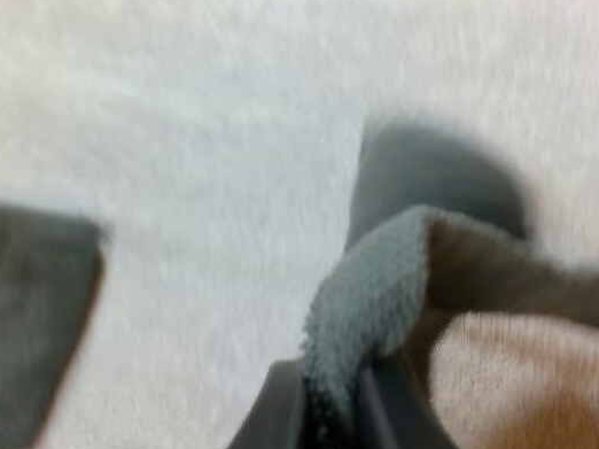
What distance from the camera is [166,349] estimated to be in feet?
1.250

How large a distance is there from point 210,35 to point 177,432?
0.792ft

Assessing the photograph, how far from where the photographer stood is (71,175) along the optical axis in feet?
1.437

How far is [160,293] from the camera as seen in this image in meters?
0.393

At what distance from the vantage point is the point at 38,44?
1.597 ft

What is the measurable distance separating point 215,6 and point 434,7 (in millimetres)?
140

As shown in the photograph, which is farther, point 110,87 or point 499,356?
point 110,87

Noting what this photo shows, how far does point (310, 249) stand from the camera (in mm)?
374

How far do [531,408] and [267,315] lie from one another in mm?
137

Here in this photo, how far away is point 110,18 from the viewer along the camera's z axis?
0.474 metres

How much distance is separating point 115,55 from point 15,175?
0.330 ft

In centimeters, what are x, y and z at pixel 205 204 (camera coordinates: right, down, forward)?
(-5.4, -1.1, 40.4)

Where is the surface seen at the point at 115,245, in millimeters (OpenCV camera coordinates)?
(-109, 12, 412)

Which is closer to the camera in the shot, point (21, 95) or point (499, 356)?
point (499, 356)

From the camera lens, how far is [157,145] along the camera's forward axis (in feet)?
1.401

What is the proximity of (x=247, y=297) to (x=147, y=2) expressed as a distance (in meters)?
0.220

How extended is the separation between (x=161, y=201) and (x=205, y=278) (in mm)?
58

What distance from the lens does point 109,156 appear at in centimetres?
43.5

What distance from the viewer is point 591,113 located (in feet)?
1.157

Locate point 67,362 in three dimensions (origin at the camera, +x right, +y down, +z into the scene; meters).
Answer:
(-0.129, 0.077, 0.389)
